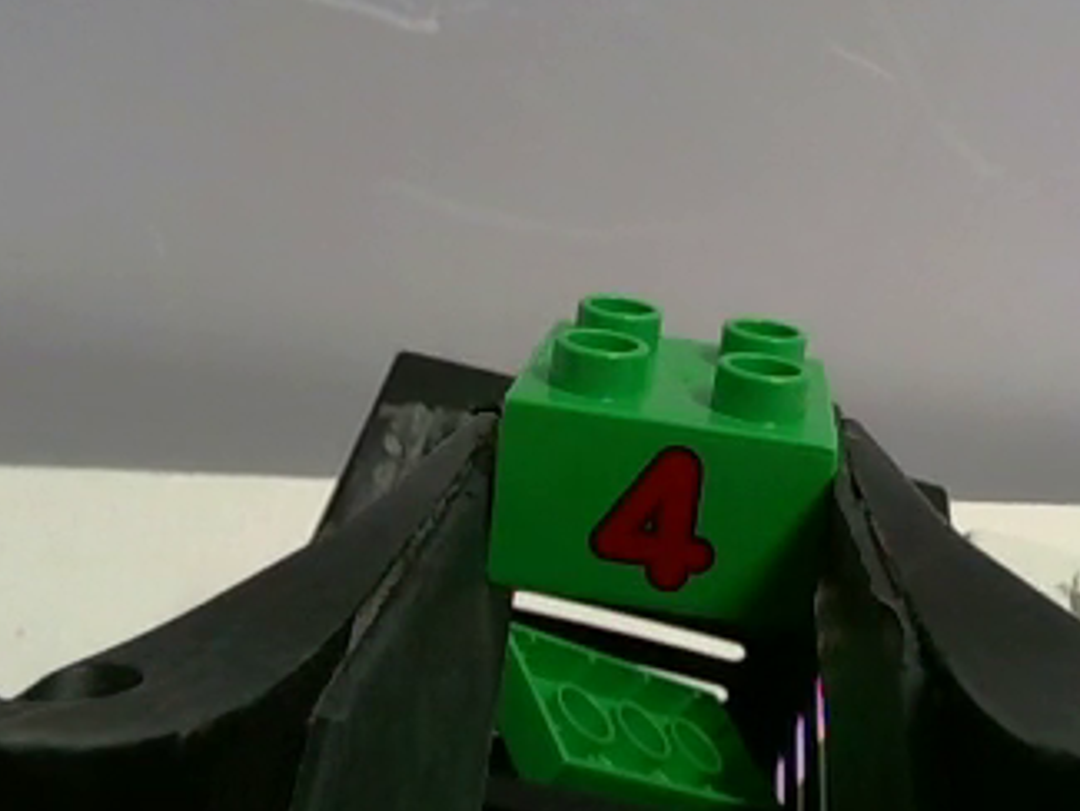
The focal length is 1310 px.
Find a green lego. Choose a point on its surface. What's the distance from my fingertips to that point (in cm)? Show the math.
Where the fingertips would meet: pixel (663, 450), depth ≈ 14.9 cm
Green lego: pixel (662, 460), depth ≈ 12.0 cm
Ahead = object depth - fingertip depth = 12.0 - 14.9 = -2.9 cm
Right of the fingertips ≈ 0.1 cm
Down from the fingertips ≈ -0.2 cm
Total distance = √(ahead² + right² + down²) = √((-2.9)² + 0.1² + (-0.2)²) = 2.9 cm
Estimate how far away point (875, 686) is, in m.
0.09
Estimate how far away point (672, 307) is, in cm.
42.7
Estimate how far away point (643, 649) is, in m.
0.26
